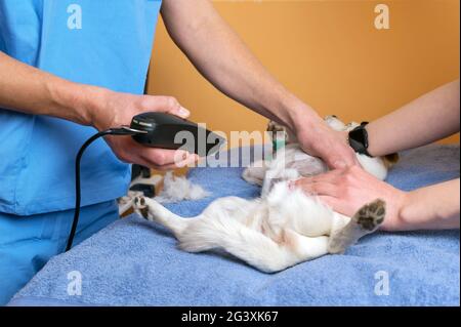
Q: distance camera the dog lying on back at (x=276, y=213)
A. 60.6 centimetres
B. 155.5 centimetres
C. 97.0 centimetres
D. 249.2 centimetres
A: B.
